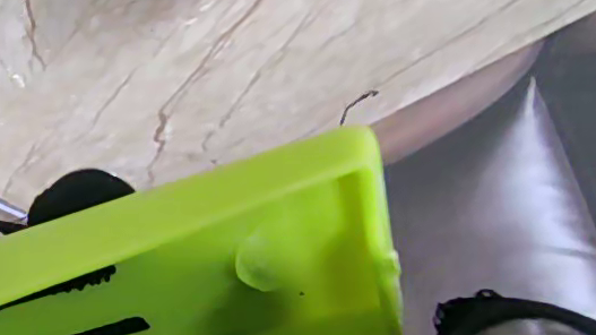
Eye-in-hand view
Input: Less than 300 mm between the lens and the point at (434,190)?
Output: No
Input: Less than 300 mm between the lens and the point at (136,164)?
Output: No
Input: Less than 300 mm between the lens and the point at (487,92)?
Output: No
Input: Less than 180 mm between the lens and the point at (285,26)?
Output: No
